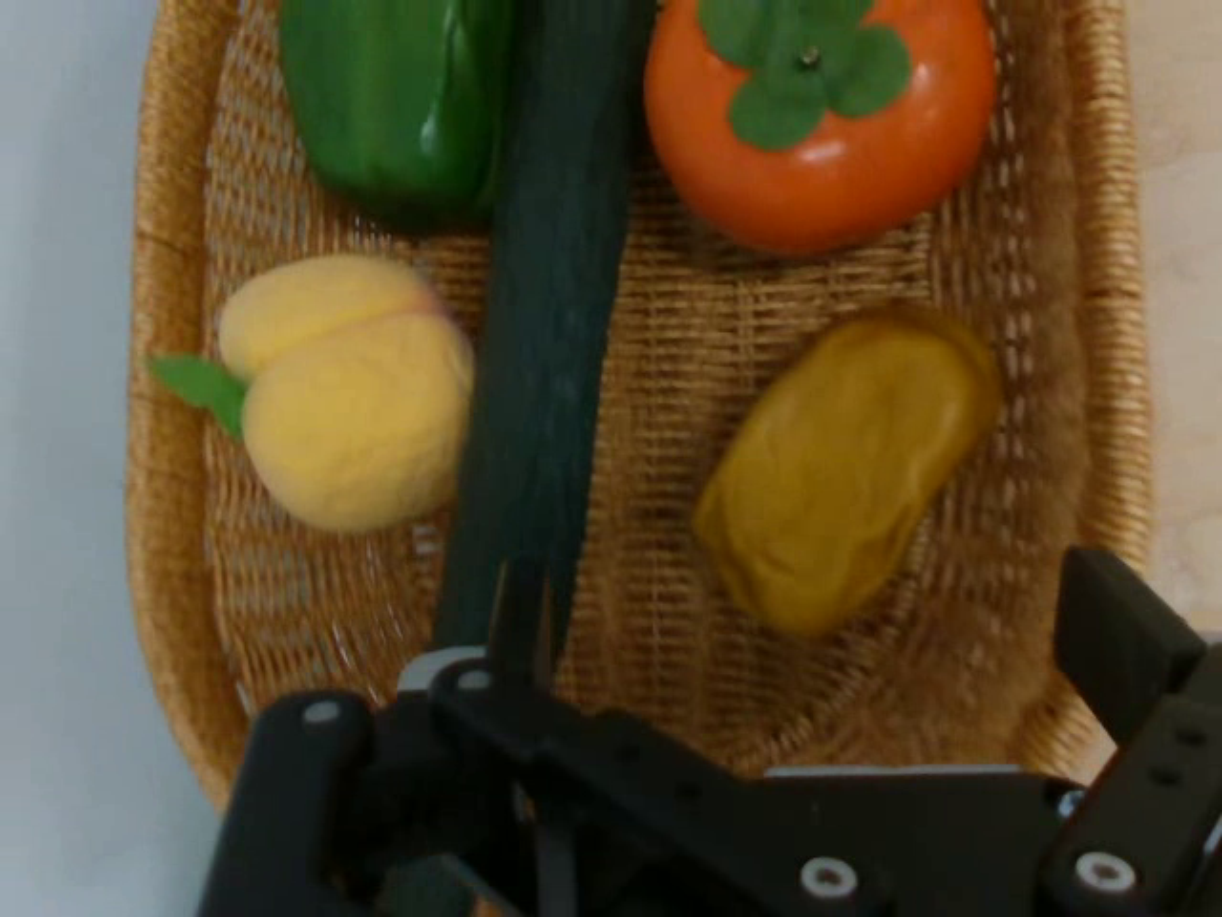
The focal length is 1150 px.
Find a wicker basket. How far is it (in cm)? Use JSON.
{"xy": [182, 633], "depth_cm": 32.8}
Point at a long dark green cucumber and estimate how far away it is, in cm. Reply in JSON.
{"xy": [545, 365], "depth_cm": 31.2}
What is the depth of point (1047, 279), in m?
0.30
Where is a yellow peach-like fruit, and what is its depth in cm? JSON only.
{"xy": [354, 402], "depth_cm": 30.9}
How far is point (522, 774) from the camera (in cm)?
12.2
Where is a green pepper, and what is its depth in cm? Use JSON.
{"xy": [392, 98], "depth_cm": 32.8}
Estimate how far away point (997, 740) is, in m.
0.29
